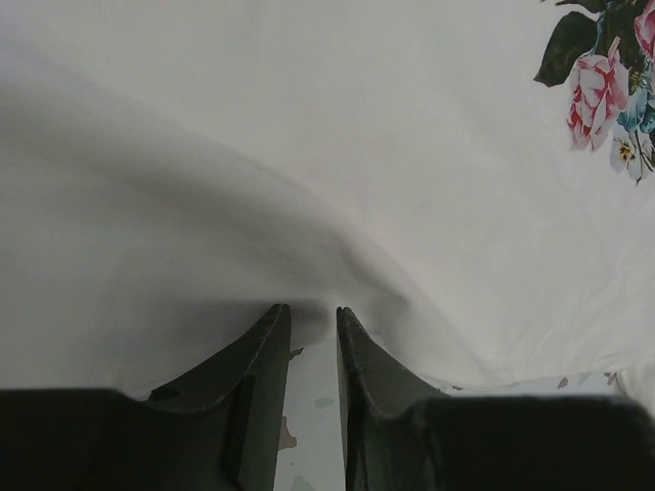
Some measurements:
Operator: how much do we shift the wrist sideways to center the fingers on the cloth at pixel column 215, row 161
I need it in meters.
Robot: 0.030 to the left
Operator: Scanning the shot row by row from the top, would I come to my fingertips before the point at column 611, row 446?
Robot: yes
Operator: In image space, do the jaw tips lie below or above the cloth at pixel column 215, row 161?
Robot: below
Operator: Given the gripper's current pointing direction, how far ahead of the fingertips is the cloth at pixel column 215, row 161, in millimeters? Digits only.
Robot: 28
